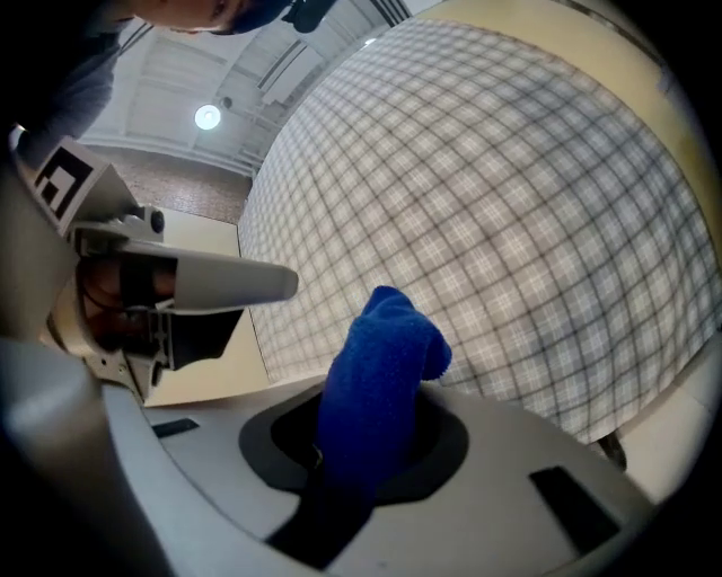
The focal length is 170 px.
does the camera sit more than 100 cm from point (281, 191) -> no
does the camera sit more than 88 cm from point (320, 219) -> no
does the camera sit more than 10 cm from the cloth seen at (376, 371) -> no
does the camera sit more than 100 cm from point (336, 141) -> no
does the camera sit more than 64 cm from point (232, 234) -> yes
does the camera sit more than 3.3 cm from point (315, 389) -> yes
